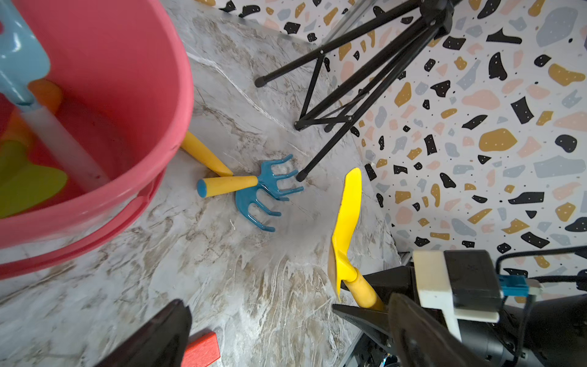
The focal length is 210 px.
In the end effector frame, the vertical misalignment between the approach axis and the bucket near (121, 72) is 0.095 meters up.
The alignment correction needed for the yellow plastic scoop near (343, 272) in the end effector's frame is 0.046 meters to the right and 0.051 meters down.
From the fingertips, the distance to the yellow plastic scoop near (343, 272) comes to 0.096 meters.
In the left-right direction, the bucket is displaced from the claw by 0.163 meters to the left.
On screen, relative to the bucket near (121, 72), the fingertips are lower.
